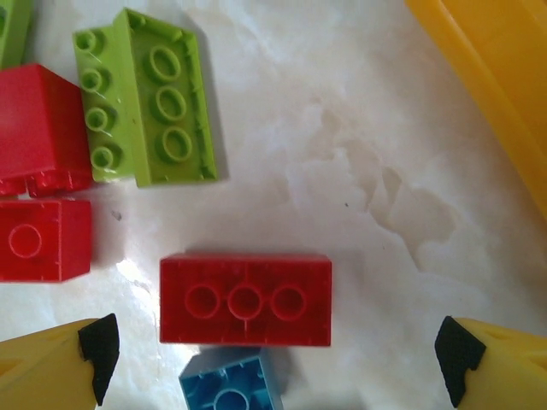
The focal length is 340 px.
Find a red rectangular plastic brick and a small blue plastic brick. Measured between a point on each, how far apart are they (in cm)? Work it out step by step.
Red rectangular plastic brick: at (246, 299), depth ≈ 12.3 cm
Small blue plastic brick: at (229, 387), depth ≈ 12.4 cm
Difference in the image plane ≈ 3.4 cm
Depth difference = 12.4 − 12.3 = 0.1 cm
Total distance = √(difference in the image plane² + depth difference²) = √(3.4² + 0.1²) = 3.4 cm
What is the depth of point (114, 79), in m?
0.138
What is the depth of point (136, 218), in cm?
14.8
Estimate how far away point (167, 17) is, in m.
0.148
